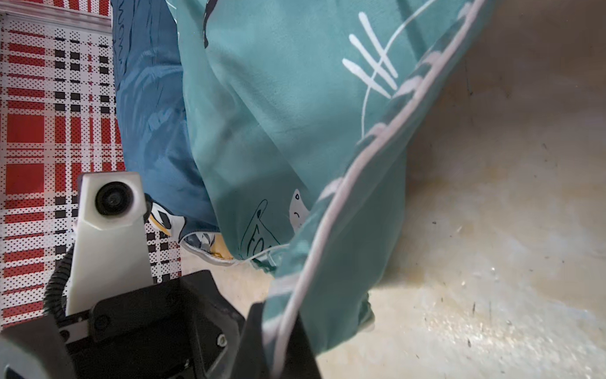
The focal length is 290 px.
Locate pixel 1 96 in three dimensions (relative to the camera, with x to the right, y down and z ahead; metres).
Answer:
(-0.719, -0.206, 0.597)

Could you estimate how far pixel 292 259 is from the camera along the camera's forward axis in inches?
2.98

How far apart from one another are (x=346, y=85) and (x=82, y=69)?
0.864m

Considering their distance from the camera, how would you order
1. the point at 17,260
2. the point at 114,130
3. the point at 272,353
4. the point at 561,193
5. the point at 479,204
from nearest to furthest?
the point at 272,353, the point at 561,193, the point at 479,204, the point at 17,260, the point at 114,130

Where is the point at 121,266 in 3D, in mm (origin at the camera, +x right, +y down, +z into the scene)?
(-118, 46, 180)

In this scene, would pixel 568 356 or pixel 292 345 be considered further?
pixel 568 356

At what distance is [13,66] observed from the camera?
24.14 inches

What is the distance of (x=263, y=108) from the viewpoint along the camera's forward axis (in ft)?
0.692

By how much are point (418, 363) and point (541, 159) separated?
15.0 cm

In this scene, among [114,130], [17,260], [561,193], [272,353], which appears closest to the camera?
[272,353]

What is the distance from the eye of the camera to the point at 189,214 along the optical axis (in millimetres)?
413

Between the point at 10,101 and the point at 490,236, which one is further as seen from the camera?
the point at 10,101

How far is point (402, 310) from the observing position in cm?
23.7

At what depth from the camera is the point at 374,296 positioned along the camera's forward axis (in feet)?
0.843

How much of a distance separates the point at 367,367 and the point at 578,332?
151 mm

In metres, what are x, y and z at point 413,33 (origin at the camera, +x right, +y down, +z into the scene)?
(0.043, -0.058, 0.119)

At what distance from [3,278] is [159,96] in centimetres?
59.1

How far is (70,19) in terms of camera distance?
68.4 cm

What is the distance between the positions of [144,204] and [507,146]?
22.3 cm

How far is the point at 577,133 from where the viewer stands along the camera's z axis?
15.5cm

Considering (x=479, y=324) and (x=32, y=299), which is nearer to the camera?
(x=479, y=324)

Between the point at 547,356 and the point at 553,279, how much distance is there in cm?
3.7

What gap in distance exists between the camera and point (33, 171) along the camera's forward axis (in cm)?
62.6
